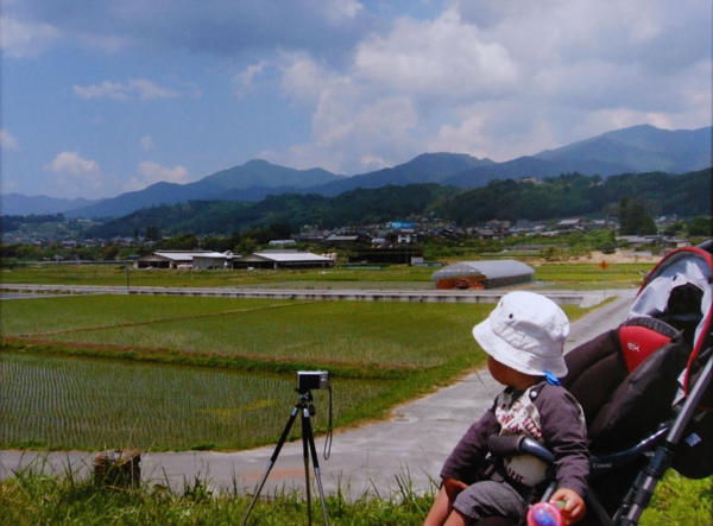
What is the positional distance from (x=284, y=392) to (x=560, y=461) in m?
7.06

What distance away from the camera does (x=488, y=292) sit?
48.0 ft

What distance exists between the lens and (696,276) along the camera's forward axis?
251 cm

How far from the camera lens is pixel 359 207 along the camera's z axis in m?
9.80

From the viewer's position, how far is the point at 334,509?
346cm

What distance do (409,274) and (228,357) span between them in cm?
368

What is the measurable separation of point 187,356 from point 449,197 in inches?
212

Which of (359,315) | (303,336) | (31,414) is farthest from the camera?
(359,315)

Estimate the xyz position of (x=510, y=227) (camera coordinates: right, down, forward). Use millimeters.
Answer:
(2078, -481, 8547)

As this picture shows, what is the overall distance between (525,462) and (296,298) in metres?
20.8

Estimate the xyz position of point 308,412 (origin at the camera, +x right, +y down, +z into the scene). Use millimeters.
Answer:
(-198, 616, 2605)

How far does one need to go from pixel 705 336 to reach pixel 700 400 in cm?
23

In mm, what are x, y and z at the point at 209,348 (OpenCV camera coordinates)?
(-2804, 1634, 12094)

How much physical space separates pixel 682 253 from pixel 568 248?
577 cm

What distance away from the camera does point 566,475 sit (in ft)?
6.07

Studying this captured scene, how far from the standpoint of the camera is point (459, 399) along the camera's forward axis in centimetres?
695

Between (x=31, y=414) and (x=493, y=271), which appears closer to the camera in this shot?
(x=31, y=414)

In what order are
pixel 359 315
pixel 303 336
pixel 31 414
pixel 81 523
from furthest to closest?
pixel 359 315 > pixel 303 336 > pixel 31 414 > pixel 81 523

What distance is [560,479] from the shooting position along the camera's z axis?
1.86 m

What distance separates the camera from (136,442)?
621cm

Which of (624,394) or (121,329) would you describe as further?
(121,329)

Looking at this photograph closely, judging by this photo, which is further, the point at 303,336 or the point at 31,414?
the point at 303,336

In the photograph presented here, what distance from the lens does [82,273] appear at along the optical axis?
46.9ft
